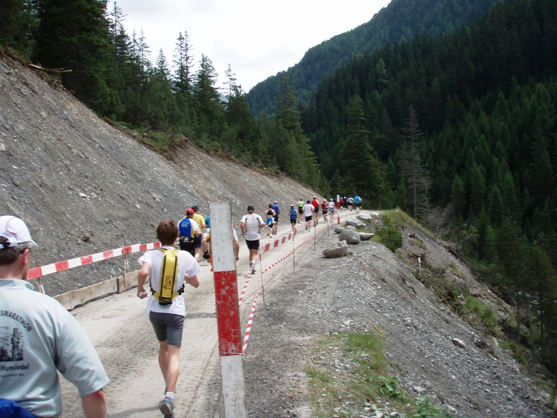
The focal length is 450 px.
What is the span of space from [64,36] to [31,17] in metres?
1.77

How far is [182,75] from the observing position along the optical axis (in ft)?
226

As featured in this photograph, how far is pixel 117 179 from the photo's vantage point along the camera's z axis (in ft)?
65.9

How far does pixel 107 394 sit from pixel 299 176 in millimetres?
51561

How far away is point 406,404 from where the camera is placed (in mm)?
6249

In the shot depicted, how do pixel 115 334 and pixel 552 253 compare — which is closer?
pixel 115 334

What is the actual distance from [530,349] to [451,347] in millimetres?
18577

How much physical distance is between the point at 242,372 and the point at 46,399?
1.67 m

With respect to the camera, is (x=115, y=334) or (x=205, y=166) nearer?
(x=115, y=334)

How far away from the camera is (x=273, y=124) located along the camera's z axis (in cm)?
6200

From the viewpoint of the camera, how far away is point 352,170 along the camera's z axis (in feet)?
228

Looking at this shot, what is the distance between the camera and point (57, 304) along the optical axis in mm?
2298

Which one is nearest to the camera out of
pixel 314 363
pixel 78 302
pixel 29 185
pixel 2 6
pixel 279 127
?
pixel 314 363

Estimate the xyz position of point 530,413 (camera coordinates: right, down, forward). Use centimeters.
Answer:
(677, 550, 1204)

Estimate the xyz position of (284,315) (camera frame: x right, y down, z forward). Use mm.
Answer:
(125, 2198, 9250)

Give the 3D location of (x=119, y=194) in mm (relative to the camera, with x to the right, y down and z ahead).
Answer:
(-6760, -618, 19036)

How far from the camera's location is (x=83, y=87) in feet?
84.7

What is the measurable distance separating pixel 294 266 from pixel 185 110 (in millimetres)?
36108

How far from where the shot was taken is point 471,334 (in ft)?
52.9

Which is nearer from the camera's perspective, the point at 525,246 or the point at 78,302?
the point at 78,302

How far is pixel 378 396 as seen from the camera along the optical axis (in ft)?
19.9

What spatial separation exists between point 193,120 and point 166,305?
148ft

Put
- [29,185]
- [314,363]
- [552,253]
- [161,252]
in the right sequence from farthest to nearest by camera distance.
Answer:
[552,253]
[29,185]
[314,363]
[161,252]
